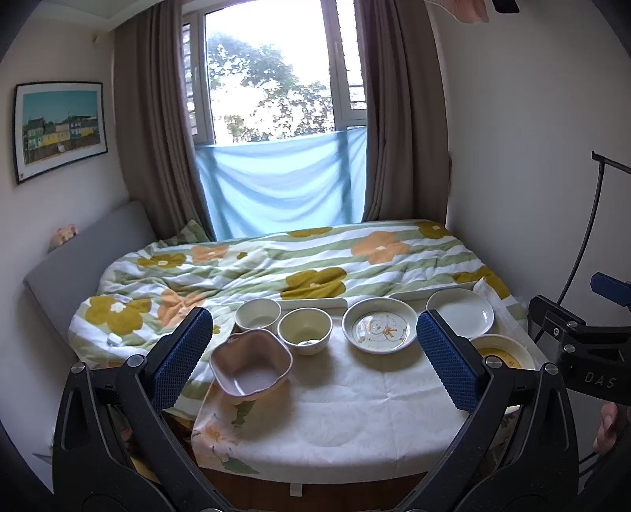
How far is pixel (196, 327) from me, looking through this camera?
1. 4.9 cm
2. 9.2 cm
2
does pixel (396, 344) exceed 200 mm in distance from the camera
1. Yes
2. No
1
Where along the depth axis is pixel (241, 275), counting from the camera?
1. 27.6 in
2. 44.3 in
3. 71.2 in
2
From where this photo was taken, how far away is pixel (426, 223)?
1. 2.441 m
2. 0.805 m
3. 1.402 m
3
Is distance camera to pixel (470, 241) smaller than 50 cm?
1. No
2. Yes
1
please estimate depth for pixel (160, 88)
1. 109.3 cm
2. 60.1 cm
1
